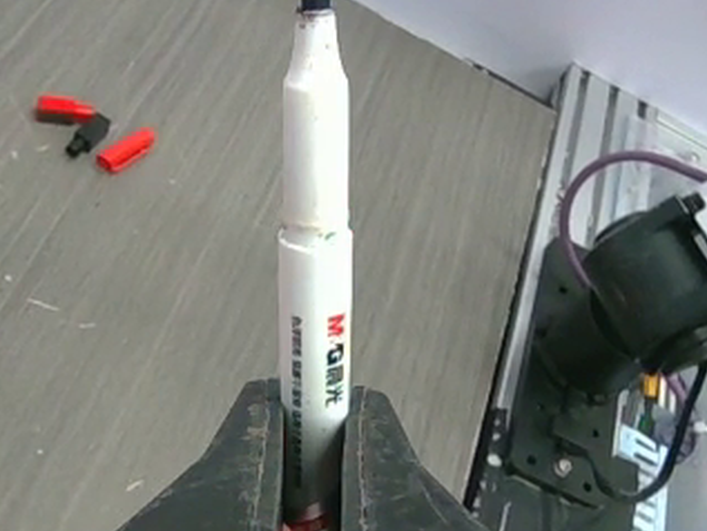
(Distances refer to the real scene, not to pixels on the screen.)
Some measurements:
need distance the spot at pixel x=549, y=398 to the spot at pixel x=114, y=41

Roughly 380 mm

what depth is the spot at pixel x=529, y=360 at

Roughly 576 mm

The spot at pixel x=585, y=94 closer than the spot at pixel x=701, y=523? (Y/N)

N

